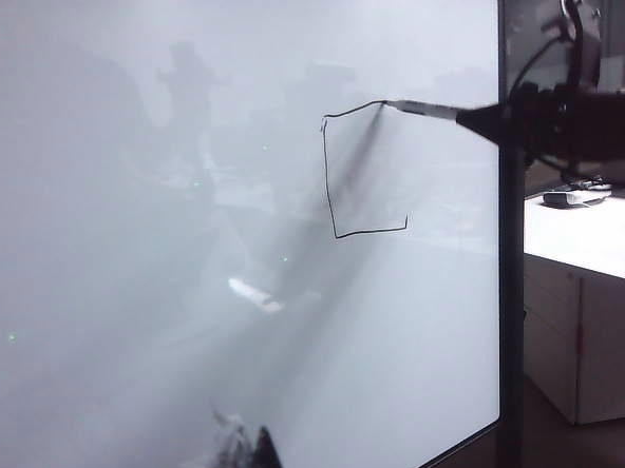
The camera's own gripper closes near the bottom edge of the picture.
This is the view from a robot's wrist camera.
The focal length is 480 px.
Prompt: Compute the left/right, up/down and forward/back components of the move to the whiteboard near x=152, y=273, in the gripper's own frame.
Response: 0.128 m to the left / 0.154 m down / 0.318 m forward.

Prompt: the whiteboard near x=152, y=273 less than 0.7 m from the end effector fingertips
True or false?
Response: True.

